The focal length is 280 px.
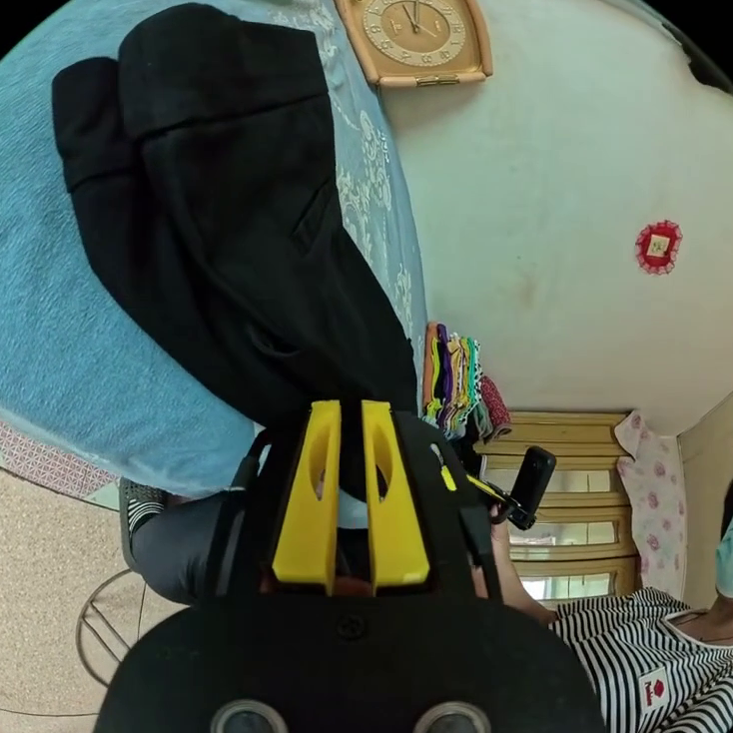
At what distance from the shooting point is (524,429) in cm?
246.5

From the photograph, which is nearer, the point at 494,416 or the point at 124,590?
the point at 124,590

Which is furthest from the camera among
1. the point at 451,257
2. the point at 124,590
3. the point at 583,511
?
the point at 583,511

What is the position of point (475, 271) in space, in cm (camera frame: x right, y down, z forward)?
(63.6, -57.1, 155.9)

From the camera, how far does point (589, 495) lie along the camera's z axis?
2011 millimetres

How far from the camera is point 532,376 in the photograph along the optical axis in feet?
7.291

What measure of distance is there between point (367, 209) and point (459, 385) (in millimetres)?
1190

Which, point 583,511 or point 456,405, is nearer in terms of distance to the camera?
point 456,405

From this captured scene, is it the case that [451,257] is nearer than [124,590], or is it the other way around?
[124,590]

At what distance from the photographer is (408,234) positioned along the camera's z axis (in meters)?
1.163

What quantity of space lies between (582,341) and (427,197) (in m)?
1.502

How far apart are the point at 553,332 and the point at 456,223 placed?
107.0cm

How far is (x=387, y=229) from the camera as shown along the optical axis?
84.0 centimetres

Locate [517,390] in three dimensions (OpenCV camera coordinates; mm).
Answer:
(1414, 186, 2422)

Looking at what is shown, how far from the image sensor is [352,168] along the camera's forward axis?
1.800 feet

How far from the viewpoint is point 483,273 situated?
1558mm

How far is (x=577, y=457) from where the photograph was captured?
7.181ft

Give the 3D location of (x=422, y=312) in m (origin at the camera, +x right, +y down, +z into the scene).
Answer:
(0.328, -0.322, 1.628)

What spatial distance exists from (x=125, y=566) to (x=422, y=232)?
1922 millimetres

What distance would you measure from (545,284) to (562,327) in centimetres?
41.9

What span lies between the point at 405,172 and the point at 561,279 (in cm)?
106.0

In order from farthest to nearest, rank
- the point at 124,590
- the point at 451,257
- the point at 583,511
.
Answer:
the point at 583,511
the point at 451,257
the point at 124,590

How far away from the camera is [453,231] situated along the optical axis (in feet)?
4.557
